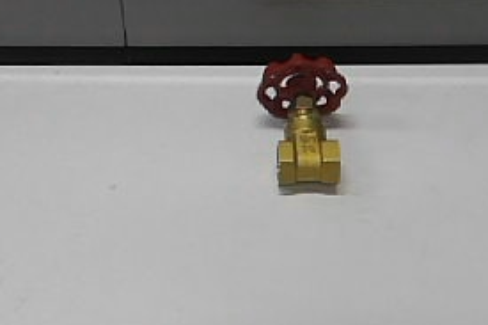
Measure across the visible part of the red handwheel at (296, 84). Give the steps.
True span ≈ 5.4 cm
Edges: (258, 89), (345, 79)
Span in the image = √((345 - 258)² + (89 - 79)²) = 88 px
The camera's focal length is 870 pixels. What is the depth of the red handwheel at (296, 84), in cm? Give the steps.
Depth = focal length · true span / span in the image = 870 · 5.4 / 88 = 53.4 cm
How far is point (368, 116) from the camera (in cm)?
53.1
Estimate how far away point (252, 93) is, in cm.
54.2
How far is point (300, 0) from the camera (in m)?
0.539
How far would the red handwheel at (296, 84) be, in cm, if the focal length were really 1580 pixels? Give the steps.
Depth = focal length · true span / span in the image = 1580 · 5.4 / 88 = 97.0 cm
